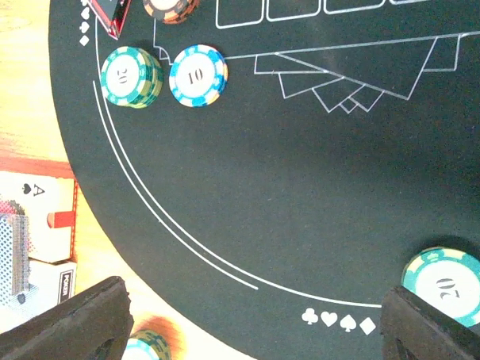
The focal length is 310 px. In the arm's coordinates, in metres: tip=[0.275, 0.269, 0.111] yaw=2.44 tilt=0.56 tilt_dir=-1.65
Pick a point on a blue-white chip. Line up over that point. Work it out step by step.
Blue-white chip: pixel (198, 74)
Going straight down, the gripper lands at: (314, 246)
Error right in the picture ≈ -0.075 m
Error up in the picture ≈ 0.108 m
Picture right, in the arm's axes = (cos(yaw), sin(yaw)) = (cos(2.44), sin(2.44)) = (-0.764, 0.645)
Picture up, in the arm's axes = (-sin(yaw), cos(yaw)) = (-0.645, -0.764)
Move = error right × picture right + error up × picture up = -0.075 × (-0.764, 0.645) + 0.108 × (-0.645, -0.764) = (-0.012, -0.131) m
Goal = tip + move = (0.275, 0.269) + (-0.012, -0.131) = (0.263, 0.138) m
Distance to move = √((-0.012)² + (-0.131)²) = 0.132 m
Lined up already (within 0.02 m)? 0.132 ≥ 0.02, so no
